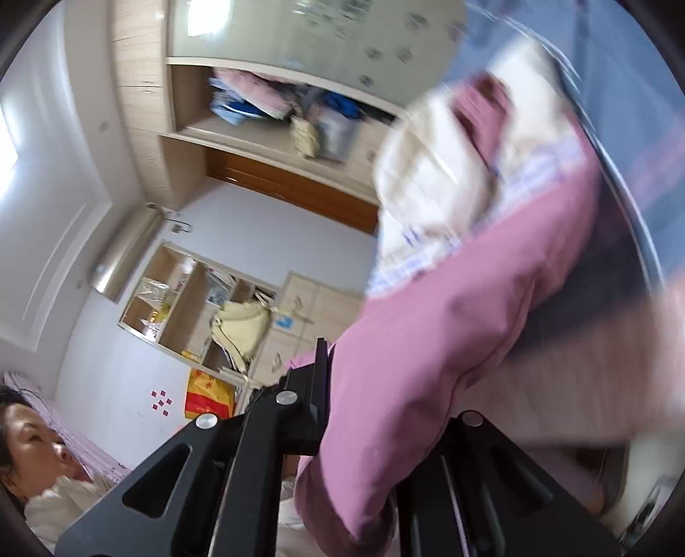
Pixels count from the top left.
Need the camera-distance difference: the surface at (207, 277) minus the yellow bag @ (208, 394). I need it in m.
0.51
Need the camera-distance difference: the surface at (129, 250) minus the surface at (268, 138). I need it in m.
0.44
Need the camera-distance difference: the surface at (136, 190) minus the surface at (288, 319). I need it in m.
0.40
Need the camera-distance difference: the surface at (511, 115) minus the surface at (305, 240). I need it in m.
-2.33
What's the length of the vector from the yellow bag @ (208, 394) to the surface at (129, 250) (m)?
1.65
